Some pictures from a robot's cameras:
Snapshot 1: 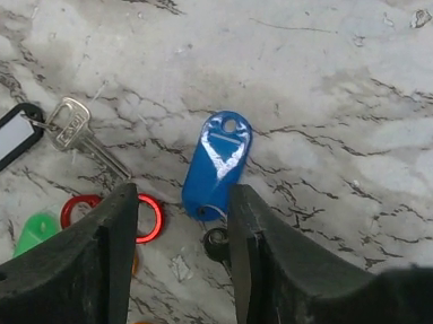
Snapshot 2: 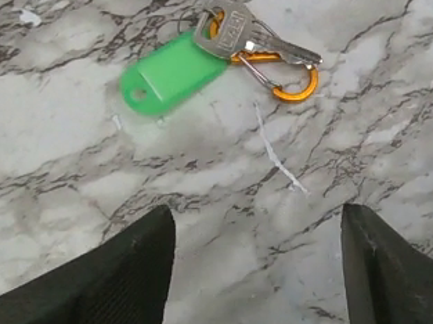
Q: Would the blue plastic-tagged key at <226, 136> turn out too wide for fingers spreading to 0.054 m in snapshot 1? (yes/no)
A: no
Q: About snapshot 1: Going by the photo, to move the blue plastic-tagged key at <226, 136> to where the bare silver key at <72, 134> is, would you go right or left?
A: left
